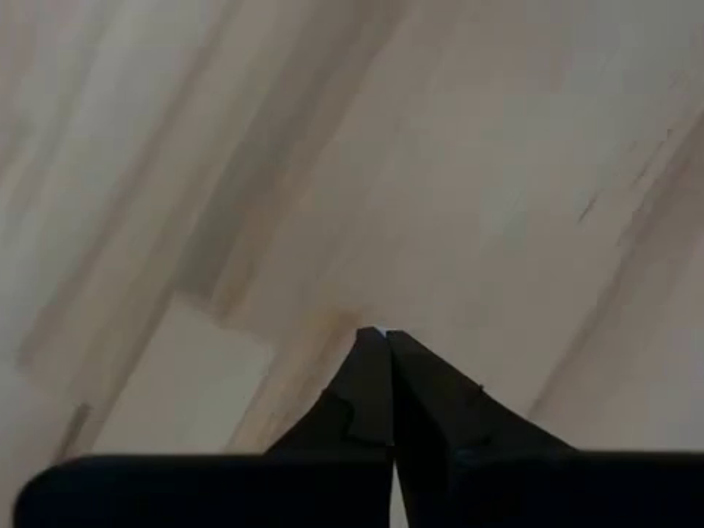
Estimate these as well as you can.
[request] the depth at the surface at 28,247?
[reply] 6.2 inches.
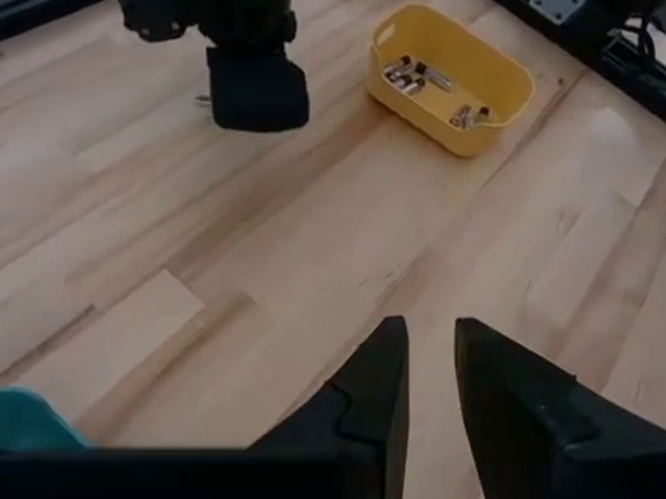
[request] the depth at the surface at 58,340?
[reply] 13.5 inches.
